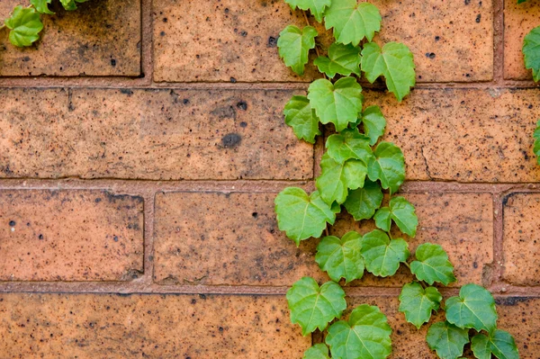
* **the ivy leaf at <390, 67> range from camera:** 0.518 m
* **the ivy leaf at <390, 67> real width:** 0.032 m
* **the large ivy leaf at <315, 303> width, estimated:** 0.036 m
